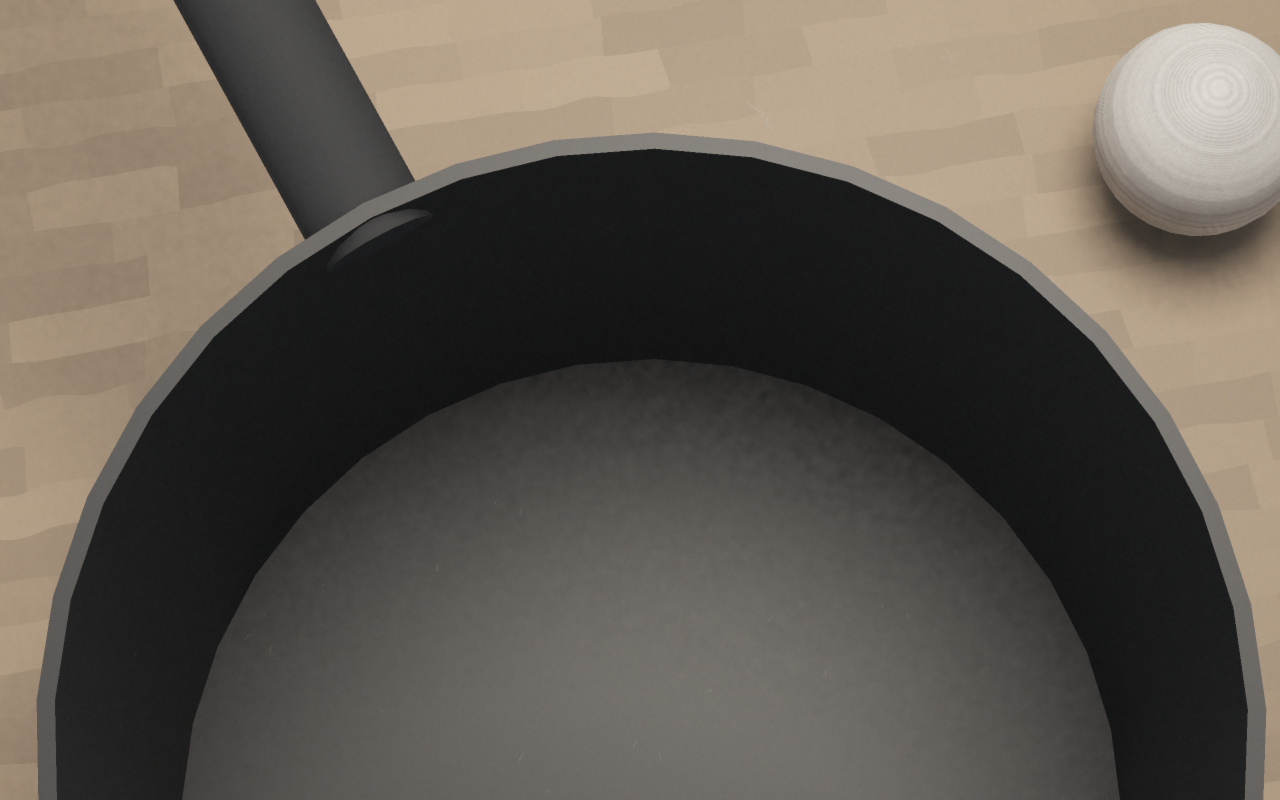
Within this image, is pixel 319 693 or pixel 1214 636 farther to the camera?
pixel 319 693

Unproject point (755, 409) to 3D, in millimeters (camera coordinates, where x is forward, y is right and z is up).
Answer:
(592, 24, -2)

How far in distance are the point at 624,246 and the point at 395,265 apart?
0.047 m

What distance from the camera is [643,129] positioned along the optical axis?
0.614m

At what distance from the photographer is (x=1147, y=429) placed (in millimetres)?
480

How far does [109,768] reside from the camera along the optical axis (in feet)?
1.644

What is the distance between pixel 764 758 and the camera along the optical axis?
1.872 ft

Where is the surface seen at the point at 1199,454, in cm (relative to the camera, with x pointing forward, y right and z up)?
(59.3, 11.7, -1.1)

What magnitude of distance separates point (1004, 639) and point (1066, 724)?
0.021m

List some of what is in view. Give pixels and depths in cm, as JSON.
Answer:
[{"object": "ball", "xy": [1192, 129], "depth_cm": 56.9}]

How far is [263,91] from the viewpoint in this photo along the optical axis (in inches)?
19.28

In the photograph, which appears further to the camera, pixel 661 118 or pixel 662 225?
pixel 661 118

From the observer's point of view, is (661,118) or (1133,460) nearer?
(1133,460)

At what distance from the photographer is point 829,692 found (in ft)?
1.885

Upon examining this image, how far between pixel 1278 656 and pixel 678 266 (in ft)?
0.494

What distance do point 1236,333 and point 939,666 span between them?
0.098 metres

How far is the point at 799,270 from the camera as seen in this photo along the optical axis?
1.748 feet

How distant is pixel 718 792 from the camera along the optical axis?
569 millimetres
